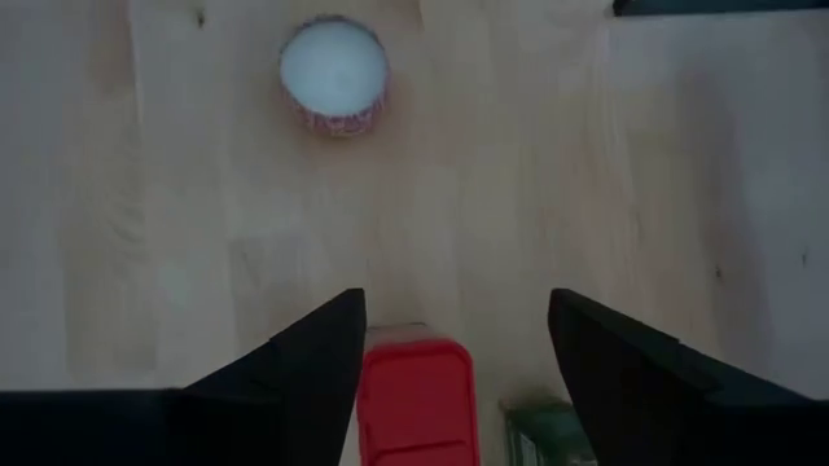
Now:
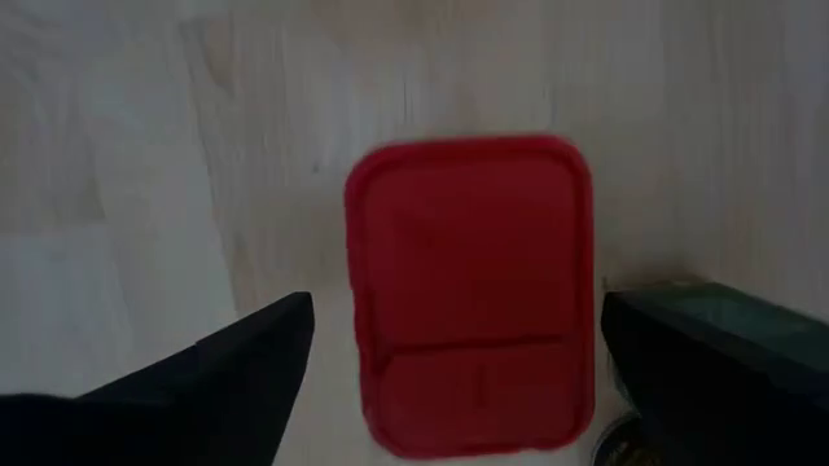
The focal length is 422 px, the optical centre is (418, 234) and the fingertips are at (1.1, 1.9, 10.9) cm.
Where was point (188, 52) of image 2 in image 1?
[233, 259]
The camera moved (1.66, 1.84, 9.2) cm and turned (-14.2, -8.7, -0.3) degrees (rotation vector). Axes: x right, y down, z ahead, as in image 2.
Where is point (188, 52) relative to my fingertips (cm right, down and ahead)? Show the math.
In image 1: (233, 259)
Lens distortion: small
Without the rotation = (233, 259) rotated by (14.2, 8.7, 0.3) degrees = (303, 154)
Parallax in x = 303 - 188 = 115 px
Pixels from centre = 303 - 418 = -115 px
Depth = (focal length * move right - pixels from centre * move ahead) / parallax = (422 * 1.66 - (-115) * 9.2) / 115 = (700.52 - (-1058)) / 115 = 1758.52 / 115 = 15.3 cm
Right of the camera ~ -8.5 cm
Down from the camera ~ -6.7 cm
From the fingertips = (right, down, depth) - fingertips = (-8.5, -6.7, 15.3) - (1.1, 1.9, 10.9) = (-9.6, -8.6, 4.4) cm
Is that point where the fingertips would close? no
